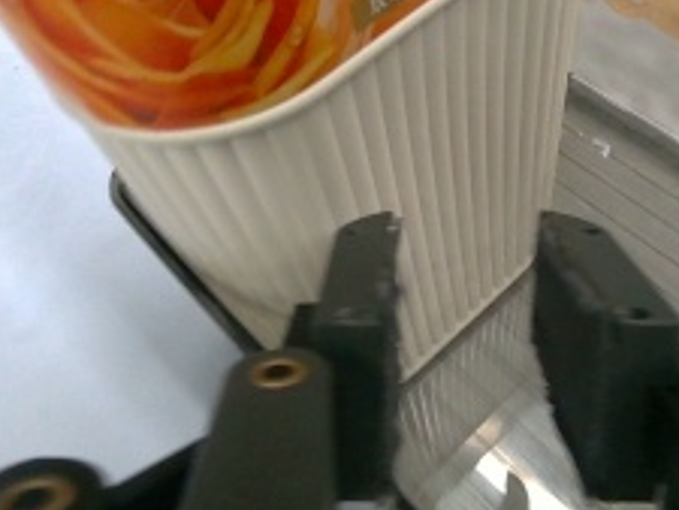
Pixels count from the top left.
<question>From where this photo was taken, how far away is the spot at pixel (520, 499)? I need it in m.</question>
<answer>~0.166 m.</answer>
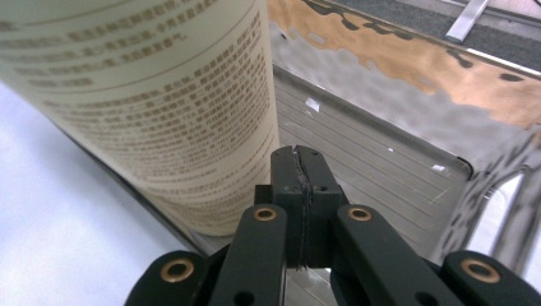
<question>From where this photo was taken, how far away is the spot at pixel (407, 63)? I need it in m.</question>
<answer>~0.162 m.</answer>
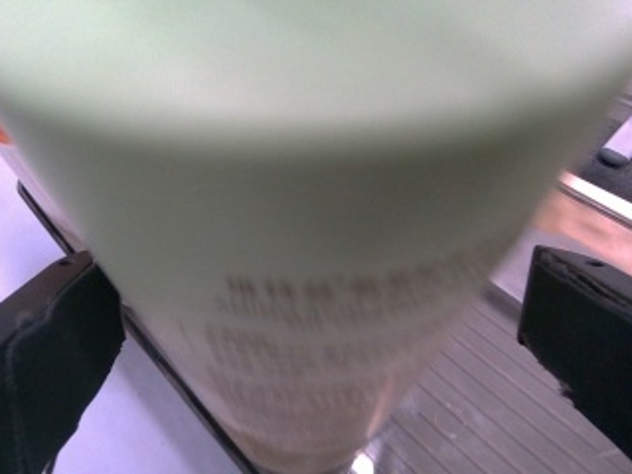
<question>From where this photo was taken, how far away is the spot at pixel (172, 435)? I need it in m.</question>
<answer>~0.185 m.</answer>
